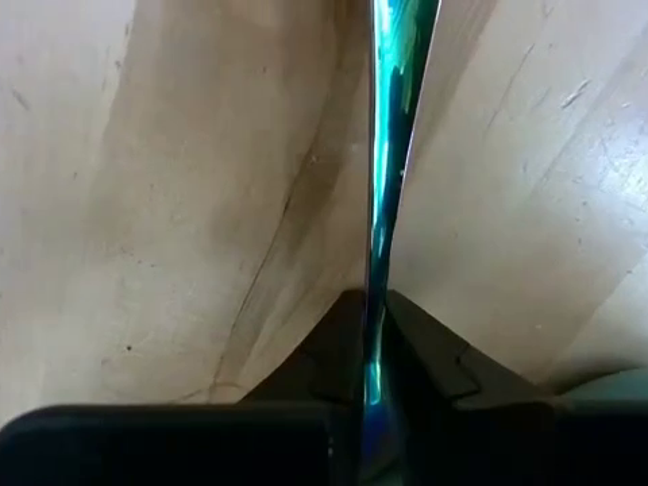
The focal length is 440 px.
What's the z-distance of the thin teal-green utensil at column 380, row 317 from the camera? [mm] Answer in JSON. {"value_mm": 101}
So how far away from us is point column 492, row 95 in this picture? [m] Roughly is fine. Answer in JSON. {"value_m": 0.09}
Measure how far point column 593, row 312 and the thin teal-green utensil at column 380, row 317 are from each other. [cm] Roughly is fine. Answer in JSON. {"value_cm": 7}
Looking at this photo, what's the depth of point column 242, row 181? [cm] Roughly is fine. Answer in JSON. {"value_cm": 9}
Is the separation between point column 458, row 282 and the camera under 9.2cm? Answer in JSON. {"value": false}
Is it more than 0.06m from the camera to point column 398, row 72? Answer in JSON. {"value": true}
